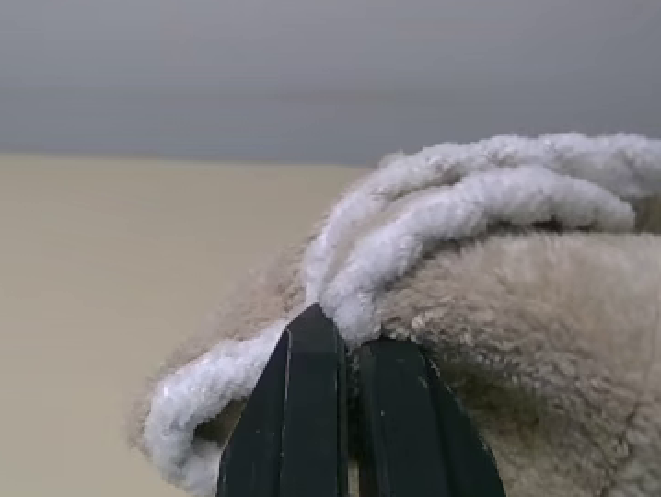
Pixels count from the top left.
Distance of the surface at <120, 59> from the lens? 1075 millimeters.
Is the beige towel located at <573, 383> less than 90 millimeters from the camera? No.
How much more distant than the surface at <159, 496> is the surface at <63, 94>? 762 millimeters.
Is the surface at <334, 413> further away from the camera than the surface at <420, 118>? No.
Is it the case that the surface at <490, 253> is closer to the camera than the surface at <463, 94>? Yes.
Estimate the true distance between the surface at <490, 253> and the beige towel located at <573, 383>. 24 millimeters.
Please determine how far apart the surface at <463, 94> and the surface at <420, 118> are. 65 millimeters.
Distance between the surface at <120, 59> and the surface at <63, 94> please 116 millimeters.
